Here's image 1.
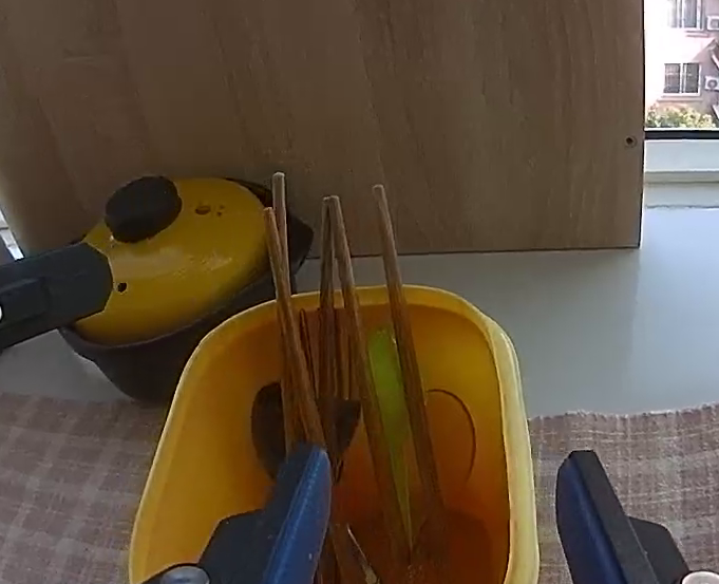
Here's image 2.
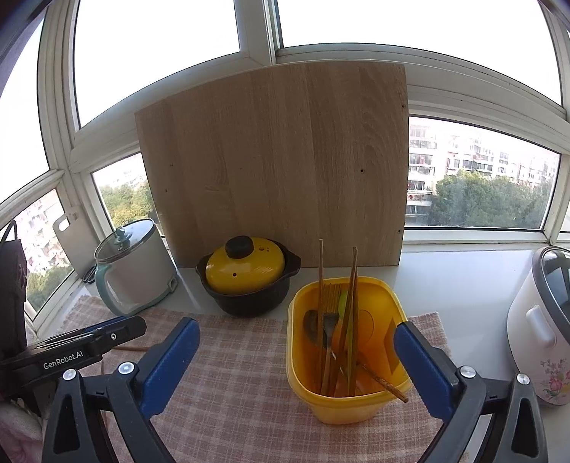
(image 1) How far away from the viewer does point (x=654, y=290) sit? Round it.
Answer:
40 centimeters
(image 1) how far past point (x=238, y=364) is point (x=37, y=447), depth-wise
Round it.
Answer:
17 centimeters
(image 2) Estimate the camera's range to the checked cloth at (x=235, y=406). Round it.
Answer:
25 centimeters
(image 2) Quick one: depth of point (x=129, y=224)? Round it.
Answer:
50 centimeters
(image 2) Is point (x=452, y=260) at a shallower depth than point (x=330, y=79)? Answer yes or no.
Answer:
No
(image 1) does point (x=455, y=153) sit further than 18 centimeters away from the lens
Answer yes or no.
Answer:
Yes
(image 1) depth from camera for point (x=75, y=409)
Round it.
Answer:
43 centimeters
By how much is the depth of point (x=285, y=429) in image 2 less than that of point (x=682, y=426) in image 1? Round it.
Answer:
9 centimeters
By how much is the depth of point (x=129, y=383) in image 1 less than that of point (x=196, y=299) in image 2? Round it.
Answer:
7 centimeters
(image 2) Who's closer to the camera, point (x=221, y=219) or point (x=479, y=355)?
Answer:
Point (x=479, y=355)
